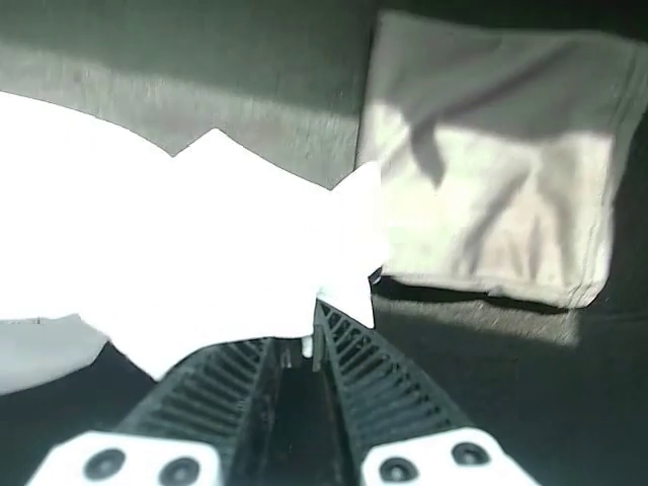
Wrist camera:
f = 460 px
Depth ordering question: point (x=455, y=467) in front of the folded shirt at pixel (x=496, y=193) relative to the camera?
yes
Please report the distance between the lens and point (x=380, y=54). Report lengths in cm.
approx. 28.5 cm
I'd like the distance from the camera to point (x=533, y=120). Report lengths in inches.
approx. 11.8 in
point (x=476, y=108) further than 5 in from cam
yes
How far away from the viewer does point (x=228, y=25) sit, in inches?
approx. 11.1 in
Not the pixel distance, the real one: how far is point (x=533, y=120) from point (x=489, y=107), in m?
approx. 0.032 m
